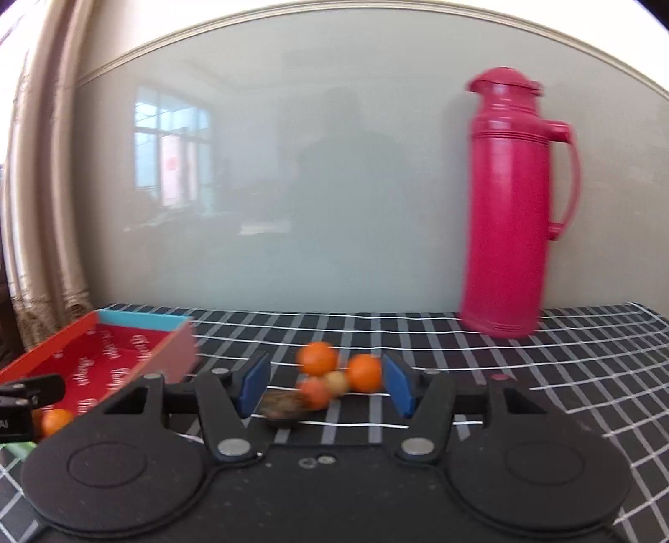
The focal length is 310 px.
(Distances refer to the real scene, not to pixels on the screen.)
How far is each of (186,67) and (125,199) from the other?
293 mm

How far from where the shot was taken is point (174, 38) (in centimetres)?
42.1

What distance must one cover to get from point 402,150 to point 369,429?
40.3cm

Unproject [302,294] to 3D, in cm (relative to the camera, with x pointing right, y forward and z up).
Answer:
(-4.4, 53.7, -1.8)

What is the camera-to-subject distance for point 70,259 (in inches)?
19.78

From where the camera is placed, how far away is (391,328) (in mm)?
440

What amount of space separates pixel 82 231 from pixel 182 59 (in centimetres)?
44.7

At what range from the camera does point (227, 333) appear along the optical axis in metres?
0.43

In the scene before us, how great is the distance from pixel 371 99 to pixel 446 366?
1.343 ft

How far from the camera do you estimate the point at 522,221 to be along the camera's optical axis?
1.143 feet

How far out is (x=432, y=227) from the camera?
48.0 centimetres

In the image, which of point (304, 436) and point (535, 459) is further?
point (304, 436)

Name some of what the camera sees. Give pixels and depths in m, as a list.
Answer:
- dark brown fruit (284, 403): 0.251 m
- tall pink thermos (508, 209): 0.353 m

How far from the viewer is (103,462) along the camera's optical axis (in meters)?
0.04

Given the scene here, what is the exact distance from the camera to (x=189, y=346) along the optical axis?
329mm

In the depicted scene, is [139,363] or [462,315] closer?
[139,363]

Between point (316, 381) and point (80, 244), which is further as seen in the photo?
point (80, 244)

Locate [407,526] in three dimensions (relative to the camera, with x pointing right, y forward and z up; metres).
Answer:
(0.013, 0.037, -0.038)
